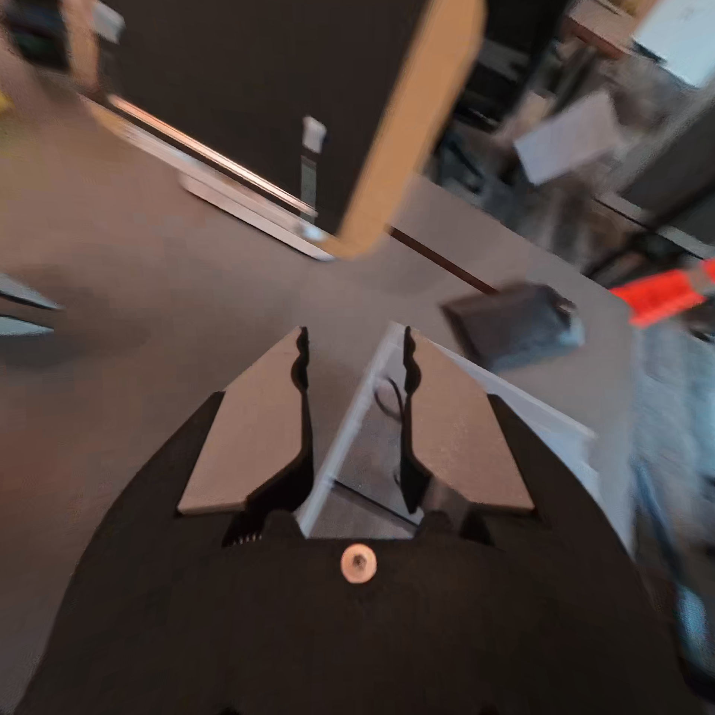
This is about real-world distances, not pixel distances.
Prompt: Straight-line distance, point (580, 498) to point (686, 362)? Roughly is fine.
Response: 248 cm

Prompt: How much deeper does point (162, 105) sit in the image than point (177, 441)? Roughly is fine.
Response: 22 cm

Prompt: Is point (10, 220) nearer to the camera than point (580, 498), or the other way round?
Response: point (580, 498)

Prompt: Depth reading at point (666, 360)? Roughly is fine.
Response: 168 cm

